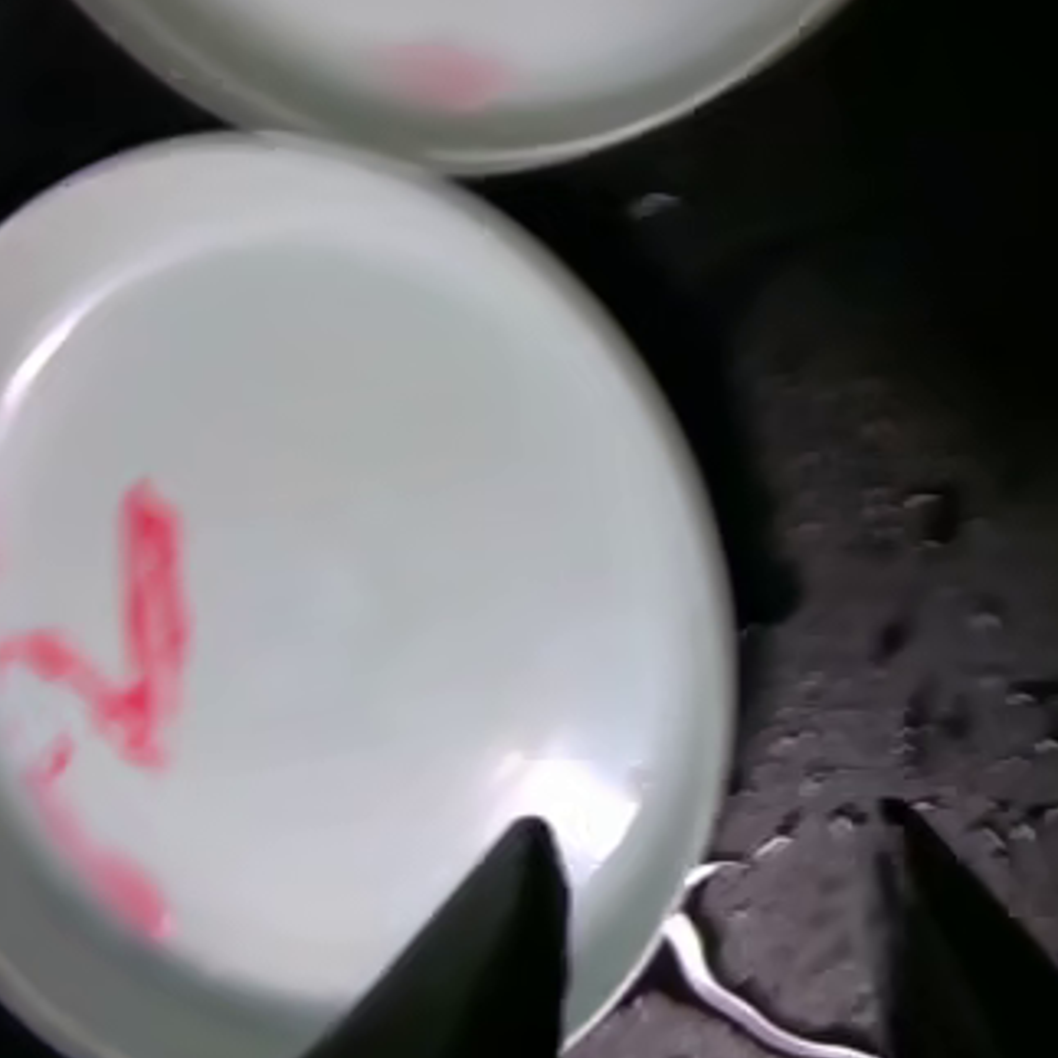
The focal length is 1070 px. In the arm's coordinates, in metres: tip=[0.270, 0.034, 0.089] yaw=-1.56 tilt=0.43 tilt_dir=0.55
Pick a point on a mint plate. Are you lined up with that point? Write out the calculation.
Mint plate: at (270, 578)
Spot straight below the gripper: (810, 670)
Offset right in the picture ≈ -0.107 m
Offset up in the picture ≈ 0.012 m
Picture right, in the arm's axes = (cos(yaw), sin(yaw)) = (cos(-1.56), sin(-1.56)) = (0.011, -1.000)
Picture up, in the arm's axes = (-sin(yaw), cos(yaw)) = (1.000, 0.011)
Move = offset right × picture right + offset up × picture up = -0.107 × (0.011, -1.000) + 0.012 × (1.000, 0.011) = (0.011, 0.107) m
New position = tip + move = (0.270, 0.034) + (0.011, 0.107) = (0.281, 0.141) m
Distance to move = √(0.011² + 0.107²) = 0.108 m
Lined up (within 0.02 m)? 0.108 ≥ 0.02, so no
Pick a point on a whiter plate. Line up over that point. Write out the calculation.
Whiter plate: at (466, 18)
Spot straight below the gripper: (810, 670)
Offset right in the picture ≈ -0.061 m
Offset up in the picture ≈ 0.114 m
Picture right, in the arm's axes = (cos(yaw), sin(yaw)) = (cos(-1.56), sin(-1.56)) = (0.011, -1.000)
Picture up, in the arm's axes = (-sin(yaw), cos(yaw)) = (1.000, 0.011)
Move = offset right × picture right + offset up × picture up = -0.061 × (0.011, -1.000) + 0.114 × (1.000, 0.011) = (0.113, 0.062) m
New position = tip + move = (0.270, 0.034) + (0.113, 0.062) = (0.383, 0.096) m
Distance to move = √(0.113² + 0.062²) = 0.129 m
Lined up already (within 0.02 m)? 0.129 ≥ 0.02, so no
